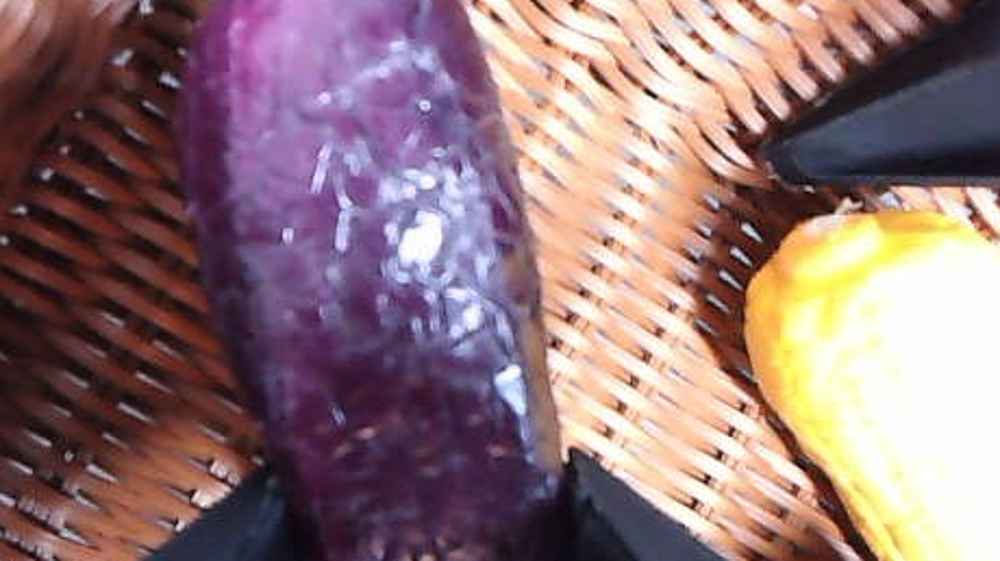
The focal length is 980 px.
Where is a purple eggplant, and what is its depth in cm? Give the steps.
Position in the image: (375, 305)
Opposite edges: (256, 411), (543, 352)
Apparent size = sqrt((543 - 256)^2 + (411 - 352)^2) = 293 px
Real size ≈ 3.0 cm
Depth = focal length * real size / apparent size = 980 * 3.0 / 293 = 10.0 cm
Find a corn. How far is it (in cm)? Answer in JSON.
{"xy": [938, 435], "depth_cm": 16.6}
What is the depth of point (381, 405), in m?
0.10
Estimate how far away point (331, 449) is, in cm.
9.9
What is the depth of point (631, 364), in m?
0.18
